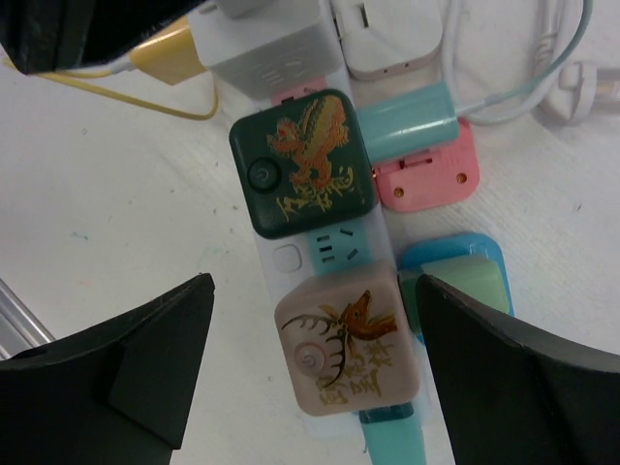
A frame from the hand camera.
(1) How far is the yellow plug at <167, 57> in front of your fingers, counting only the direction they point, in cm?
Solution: 10.8
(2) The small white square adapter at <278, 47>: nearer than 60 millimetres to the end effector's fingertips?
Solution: no
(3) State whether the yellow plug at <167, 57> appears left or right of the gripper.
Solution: left
